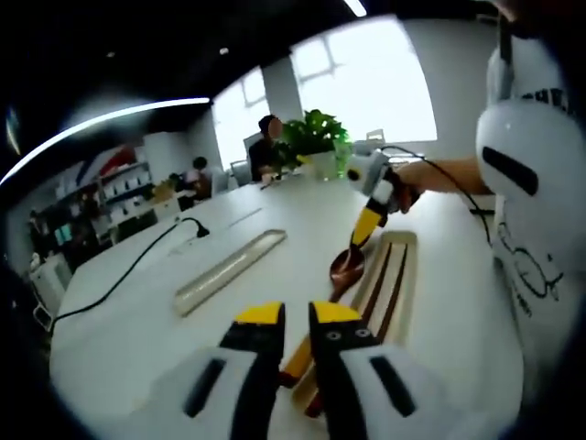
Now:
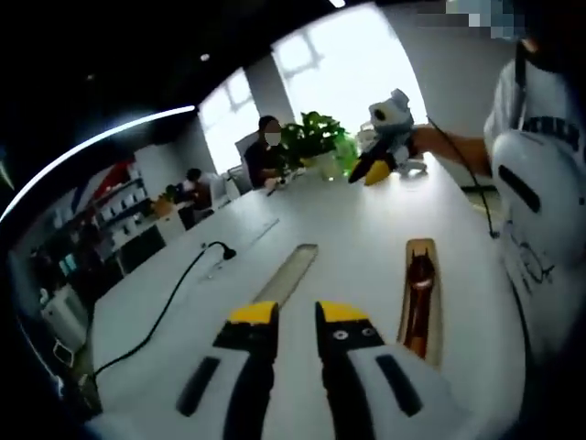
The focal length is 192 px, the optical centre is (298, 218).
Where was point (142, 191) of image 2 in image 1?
[147, 175]
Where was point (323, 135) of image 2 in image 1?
[324, 136]
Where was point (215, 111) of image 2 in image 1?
[229, 106]
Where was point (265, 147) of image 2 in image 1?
[270, 145]
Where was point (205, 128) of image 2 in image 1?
[216, 122]
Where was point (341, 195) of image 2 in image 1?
[330, 193]
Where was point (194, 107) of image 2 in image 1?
[208, 100]
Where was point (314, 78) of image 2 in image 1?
[330, 85]
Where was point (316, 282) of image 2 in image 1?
[273, 265]
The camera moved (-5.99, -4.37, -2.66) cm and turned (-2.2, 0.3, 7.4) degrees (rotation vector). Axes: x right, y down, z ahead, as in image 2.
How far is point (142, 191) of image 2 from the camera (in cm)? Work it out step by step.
Match in image 1: (147, 175)
Lens distortion: too large to triangulate
Depth ≈ 364.2 cm
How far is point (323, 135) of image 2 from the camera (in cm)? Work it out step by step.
Match in image 1: (324, 136)
Lens distortion: too large to triangulate
Depth ≈ 92.3 cm
